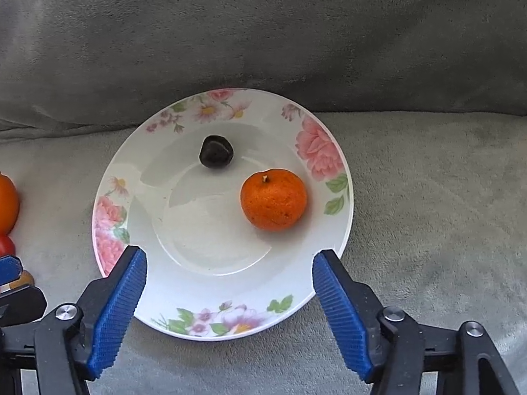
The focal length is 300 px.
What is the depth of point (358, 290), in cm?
8.5
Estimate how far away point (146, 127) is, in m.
0.235
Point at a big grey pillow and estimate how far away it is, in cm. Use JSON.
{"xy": [274, 3], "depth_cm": 15.3}
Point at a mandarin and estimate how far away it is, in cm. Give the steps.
Position in the image: (273, 199)
Edge pixels: (241, 208), (307, 192)
Apparent size = √((307 - 241)² + (208 - 192)²) = 68 px
Actual size ≈ 4.1 cm
Distance = focal length · actual size / apparent size = 300 · 4.1 / 68 = 18.1 cm
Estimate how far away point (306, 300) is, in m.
0.144
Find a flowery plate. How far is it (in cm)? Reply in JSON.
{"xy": [123, 219], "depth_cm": 21.2}
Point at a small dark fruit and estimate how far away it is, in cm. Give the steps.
Position in the image: (216, 151)
Edge pixels: (200, 147), (233, 158)
Apparent size = √((233 - 200)² + (158 - 147)²) = 35 px
Actual size ≈ 2.5 cm
Distance = focal length · actual size / apparent size = 300 · 2.5 / 35 = 21.4 cm
